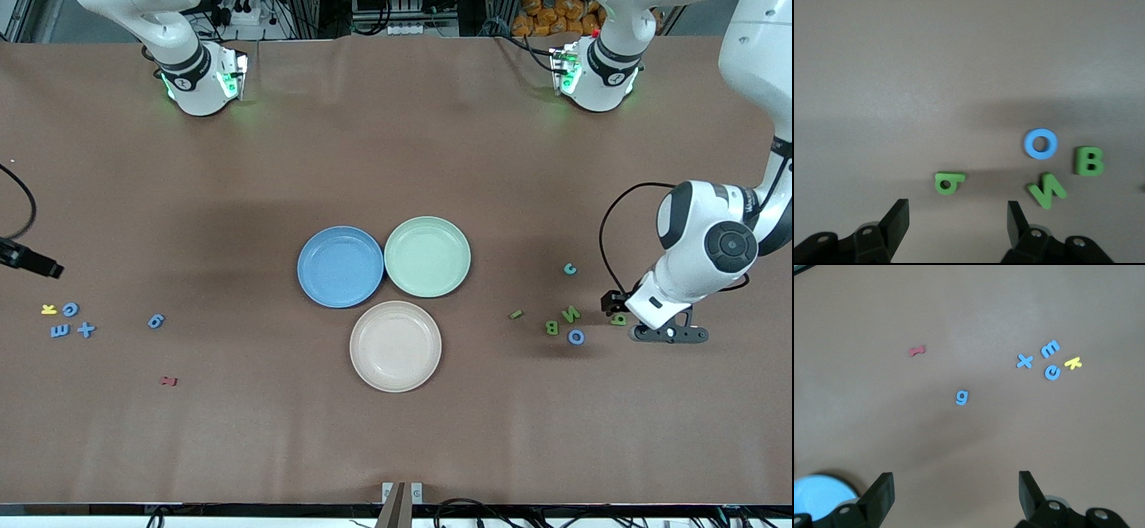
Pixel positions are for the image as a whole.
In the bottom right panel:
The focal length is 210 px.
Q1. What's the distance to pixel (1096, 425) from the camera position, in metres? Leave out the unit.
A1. 0.493

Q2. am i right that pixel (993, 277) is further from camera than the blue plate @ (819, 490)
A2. no

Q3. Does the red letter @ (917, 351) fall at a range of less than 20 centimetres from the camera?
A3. no

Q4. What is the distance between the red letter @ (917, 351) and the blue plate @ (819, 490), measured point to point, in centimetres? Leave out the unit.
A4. 42.6

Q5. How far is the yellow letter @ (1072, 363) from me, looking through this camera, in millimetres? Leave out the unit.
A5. 465

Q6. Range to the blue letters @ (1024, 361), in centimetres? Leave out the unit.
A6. 46.5

